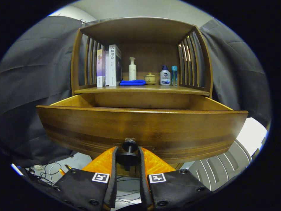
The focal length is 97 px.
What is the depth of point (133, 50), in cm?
54.8
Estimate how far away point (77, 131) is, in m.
0.16
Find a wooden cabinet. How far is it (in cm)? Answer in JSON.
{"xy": [143, 53], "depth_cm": 54.6}
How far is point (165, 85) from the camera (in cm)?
52.1
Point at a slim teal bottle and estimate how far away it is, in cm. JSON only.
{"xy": [174, 75], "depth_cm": 49.6}
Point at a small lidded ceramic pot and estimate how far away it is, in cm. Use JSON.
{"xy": [150, 78], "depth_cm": 51.8}
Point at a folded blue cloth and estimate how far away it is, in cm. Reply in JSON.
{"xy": [132, 82], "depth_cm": 47.9}
